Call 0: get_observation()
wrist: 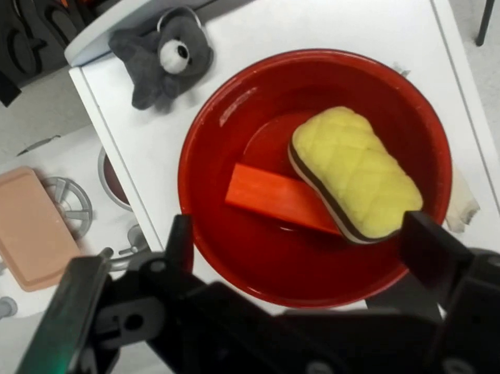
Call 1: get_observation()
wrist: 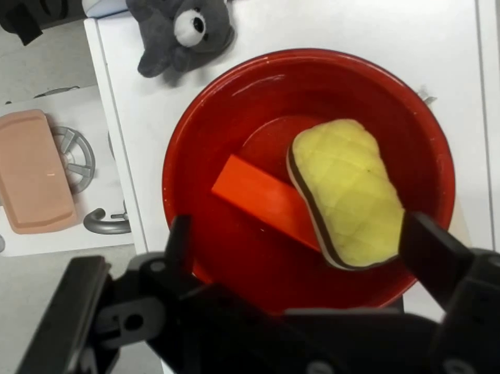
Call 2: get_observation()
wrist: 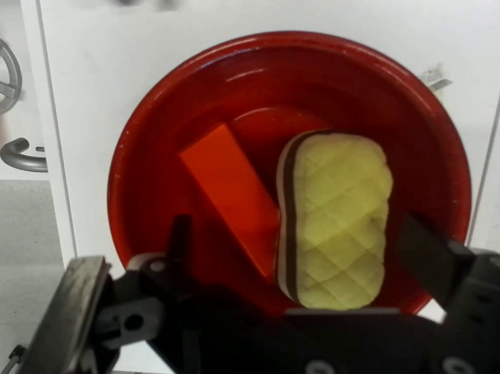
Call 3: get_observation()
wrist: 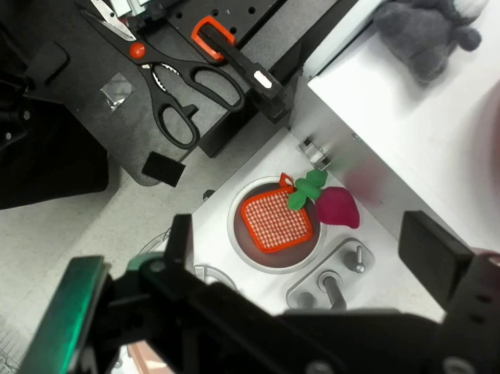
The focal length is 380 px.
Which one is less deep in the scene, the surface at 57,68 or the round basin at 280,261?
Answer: The surface at 57,68.
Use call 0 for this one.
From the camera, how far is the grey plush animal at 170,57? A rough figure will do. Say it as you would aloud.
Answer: Two hundred thirty-one millimetres.
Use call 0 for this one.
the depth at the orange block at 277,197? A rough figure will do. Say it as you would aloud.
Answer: Two hundred sixty-four millimetres.
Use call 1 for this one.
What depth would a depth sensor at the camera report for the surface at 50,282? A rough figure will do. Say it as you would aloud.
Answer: One thousand three hundred fifteen millimetres.
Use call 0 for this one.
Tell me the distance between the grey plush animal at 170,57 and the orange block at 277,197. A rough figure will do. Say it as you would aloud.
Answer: One hundred fifteen millimetres.
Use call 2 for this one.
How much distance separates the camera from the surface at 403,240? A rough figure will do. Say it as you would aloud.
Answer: One hundred sixty-four millimetres.
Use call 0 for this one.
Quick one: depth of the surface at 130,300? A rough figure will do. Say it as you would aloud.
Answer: One hundred nine millimetres.
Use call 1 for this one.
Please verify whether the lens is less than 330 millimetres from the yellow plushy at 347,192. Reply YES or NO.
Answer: YES.
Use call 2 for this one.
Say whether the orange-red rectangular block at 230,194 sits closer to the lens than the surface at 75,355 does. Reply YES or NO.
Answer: NO.
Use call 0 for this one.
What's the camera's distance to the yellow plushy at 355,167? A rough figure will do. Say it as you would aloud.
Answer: Two hundred twenty-six millimetres.
